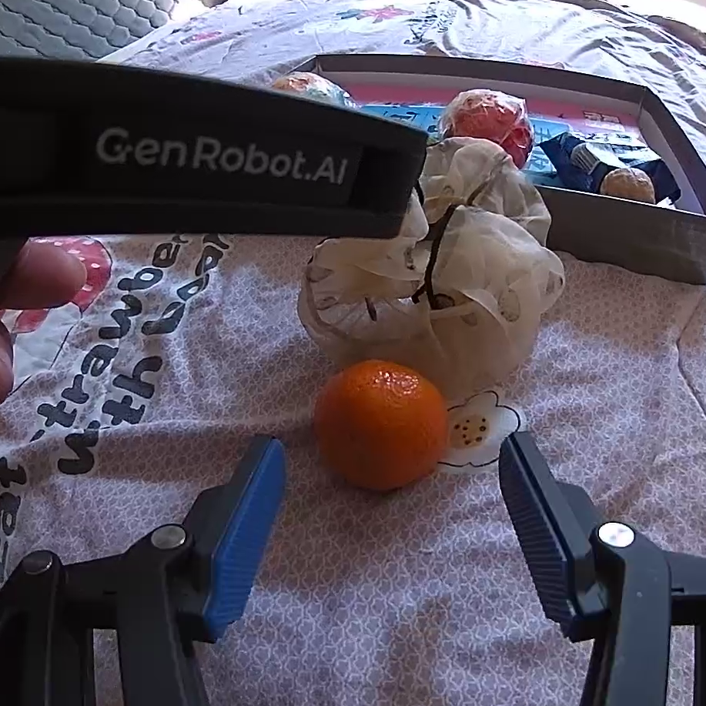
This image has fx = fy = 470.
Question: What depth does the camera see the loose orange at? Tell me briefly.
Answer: It's 130 mm away.

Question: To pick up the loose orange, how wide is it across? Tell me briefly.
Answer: Around 40 mm across.

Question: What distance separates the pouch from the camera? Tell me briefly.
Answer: The depth is 143 mm.

